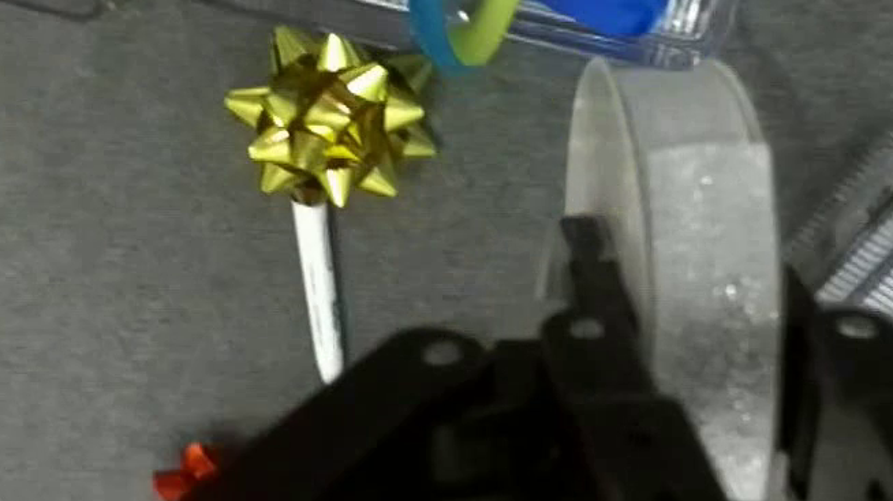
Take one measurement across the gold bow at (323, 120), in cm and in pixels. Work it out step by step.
Actual size ≈ 7.5 cm
Edges: (226, 106), (434, 136)
Apparent size = sqrt((434 - 226)^2 + (136 - 106)^2) = 210 px
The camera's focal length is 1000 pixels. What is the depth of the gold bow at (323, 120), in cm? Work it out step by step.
Depth = focal length * actual size / apparent size = 1000 * 7.5 / 210 = 35.7 cm
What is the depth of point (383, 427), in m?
0.10
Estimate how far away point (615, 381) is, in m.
0.12
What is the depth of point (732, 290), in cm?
13.9
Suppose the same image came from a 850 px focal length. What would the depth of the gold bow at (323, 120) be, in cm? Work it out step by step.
Depth = focal length * actual size / apparent size = 850 * 7.5 / 210 = 30.4 cm
